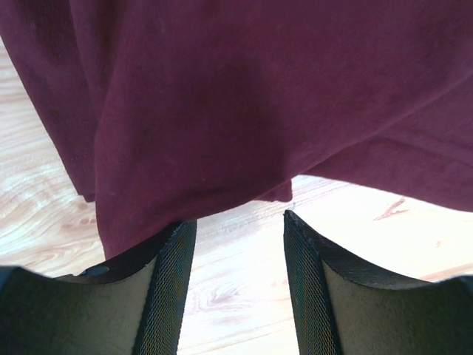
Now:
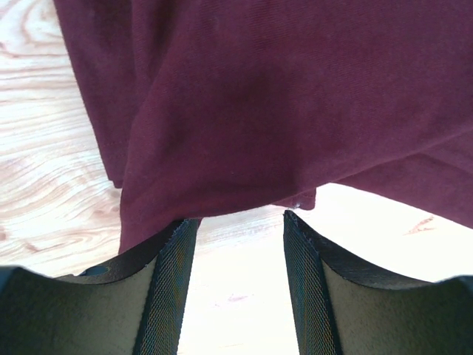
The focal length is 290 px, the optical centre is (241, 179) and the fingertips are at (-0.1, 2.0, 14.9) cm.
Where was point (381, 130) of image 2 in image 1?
[342, 116]
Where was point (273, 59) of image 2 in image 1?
[225, 57]
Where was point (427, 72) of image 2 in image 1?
[377, 54]
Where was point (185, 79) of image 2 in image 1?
[140, 87]
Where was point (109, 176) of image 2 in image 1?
[78, 190]
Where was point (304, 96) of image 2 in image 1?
[263, 92]
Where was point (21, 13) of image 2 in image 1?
out of view
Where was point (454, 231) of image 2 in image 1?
[426, 212]
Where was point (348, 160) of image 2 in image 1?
[315, 150]
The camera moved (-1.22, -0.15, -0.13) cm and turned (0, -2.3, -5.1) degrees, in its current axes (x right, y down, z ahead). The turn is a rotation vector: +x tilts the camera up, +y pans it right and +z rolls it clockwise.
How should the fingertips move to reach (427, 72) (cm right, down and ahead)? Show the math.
In image 1: (377, 54)
Lens distortion: small
Without the rotation = (377, 54) rotated by (0, 2.3, 5.1) degrees = (402, 65)
Disparity in x = 402 - 427 = -25 px
Pixels from centre = 402 - 241 = 161 px
Depth = (focal length × move right - pixels from centre × move ahead) / disparity = (290 × (-1.22) - 161 × (-0.13)) / (-25) = (-353.8 - (-20.93)) / (-25) = -332.87 / (-25) = 13.3 cm
Right of the camera ≈ 8.7 cm
Down from the camera ≈ -5.0 cm
Offset = (right, down, depth) - fingertips = (8.7, -5.0, 13.3) - (-0.1, 2.0, 14.9) = (8.8, -7.0, -1.6) cm
Between the fingers? no
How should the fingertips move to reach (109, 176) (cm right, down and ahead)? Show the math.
In image 1: (78, 190)
Lens distortion: too large to triangulate
Depth ≈ 16.5 cm
Right of the camera = (x - centre x) × depth / focal length = (109 - 241) × 16.5 / 290 = -7.5 cm
Down from the camera = (y - centre y) × depth / focal length = (176 - 179) × 16.5 / 290 = -0.2 cm
Offset = (right, down, depth) - fingertips = (-7.5, -0.2, 16.5) - (-0.1, 2.0, 14.9) = (-7.4, -2.2, 1.6) cm
Between the fingers? no
